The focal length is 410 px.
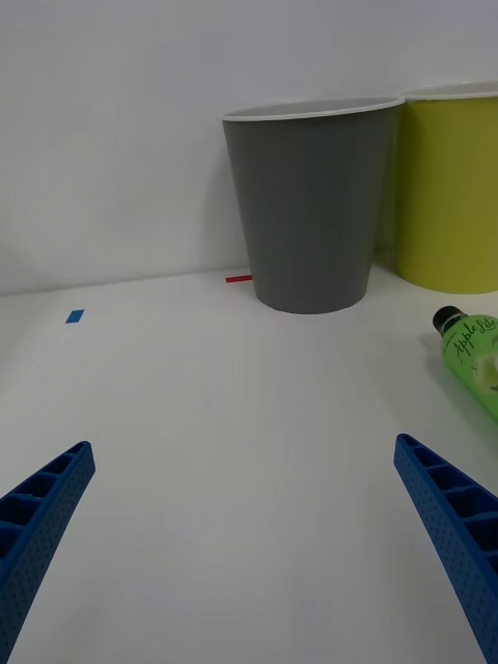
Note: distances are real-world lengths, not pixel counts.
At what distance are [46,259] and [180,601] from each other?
555 millimetres

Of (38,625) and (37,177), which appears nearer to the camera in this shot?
(38,625)

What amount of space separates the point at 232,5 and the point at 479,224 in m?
0.394

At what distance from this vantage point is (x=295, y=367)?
42.7 cm

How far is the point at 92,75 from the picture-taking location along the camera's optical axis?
0.512 m

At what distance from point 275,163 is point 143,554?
1.191ft

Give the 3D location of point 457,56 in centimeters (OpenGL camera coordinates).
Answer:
(27.7, 36.7, -53.4)

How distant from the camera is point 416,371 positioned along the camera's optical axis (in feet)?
1.320

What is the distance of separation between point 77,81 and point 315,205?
0.354 m

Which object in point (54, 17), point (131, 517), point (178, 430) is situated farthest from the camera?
point (54, 17)

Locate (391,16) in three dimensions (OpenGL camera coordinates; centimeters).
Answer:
(18.0, 39.9, -50.6)

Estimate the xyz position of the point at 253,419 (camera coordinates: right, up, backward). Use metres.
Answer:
(0.005, -0.076, -0.364)

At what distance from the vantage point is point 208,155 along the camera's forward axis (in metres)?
0.572

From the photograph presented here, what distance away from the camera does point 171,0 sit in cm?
48.0

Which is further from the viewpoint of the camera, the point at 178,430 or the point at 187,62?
the point at 187,62

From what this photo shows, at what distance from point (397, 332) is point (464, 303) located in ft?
0.371

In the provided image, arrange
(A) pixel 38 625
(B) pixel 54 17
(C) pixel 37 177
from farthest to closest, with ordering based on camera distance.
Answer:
(C) pixel 37 177 > (B) pixel 54 17 > (A) pixel 38 625

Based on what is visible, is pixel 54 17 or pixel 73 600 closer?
pixel 73 600

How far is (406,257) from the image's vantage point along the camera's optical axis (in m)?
0.557

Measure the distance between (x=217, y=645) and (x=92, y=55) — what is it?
2.016ft

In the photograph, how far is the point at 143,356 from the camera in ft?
1.546

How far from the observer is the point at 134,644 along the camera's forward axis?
22.3 centimetres

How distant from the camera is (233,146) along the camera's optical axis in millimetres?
440
